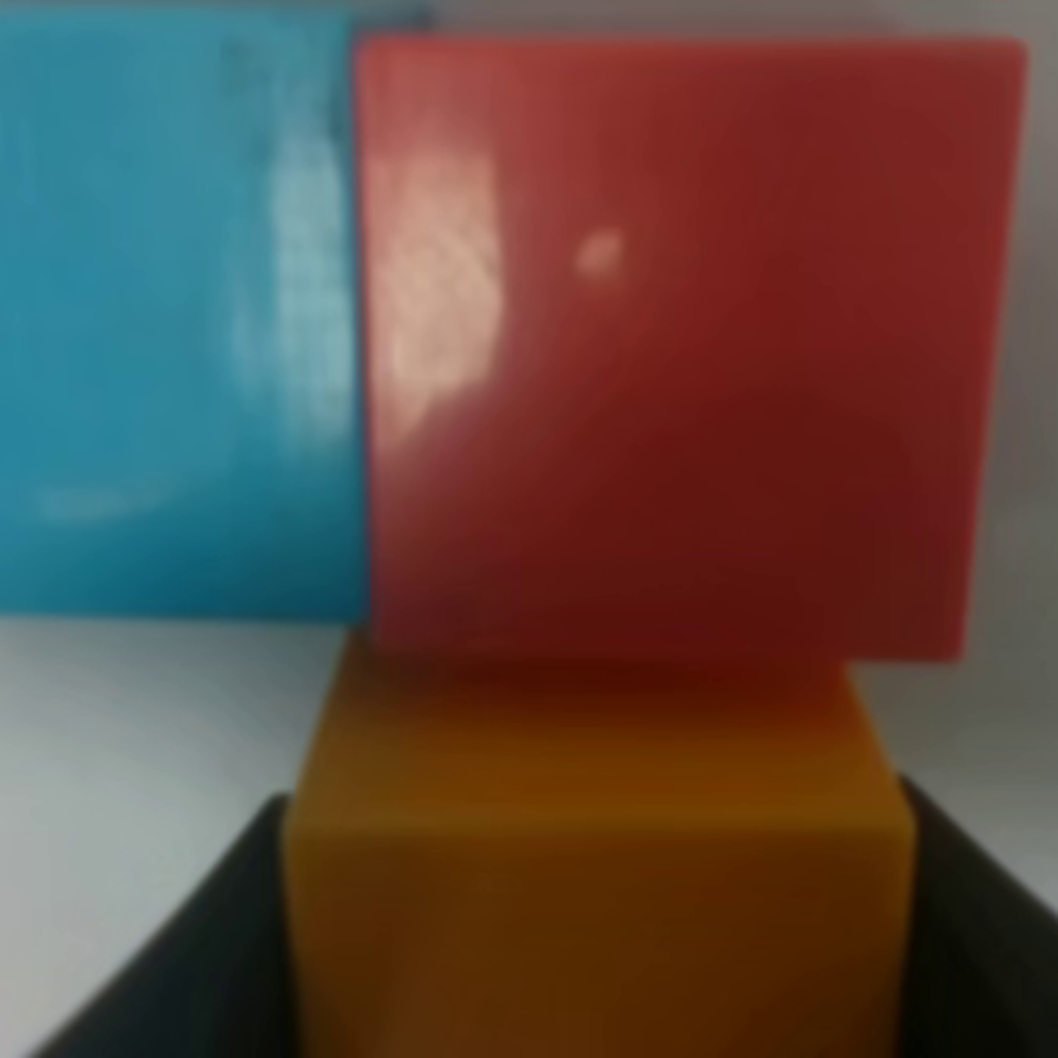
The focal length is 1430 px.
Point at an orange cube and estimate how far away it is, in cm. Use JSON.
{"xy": [601, 872], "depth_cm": 11.0}
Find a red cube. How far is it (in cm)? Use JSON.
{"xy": [678, 348], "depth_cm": 10.3}
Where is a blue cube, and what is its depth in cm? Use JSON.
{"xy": [48, 305], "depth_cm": 10.7}
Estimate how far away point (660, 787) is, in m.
0.11
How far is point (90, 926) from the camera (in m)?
0.10
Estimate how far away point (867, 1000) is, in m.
0.11
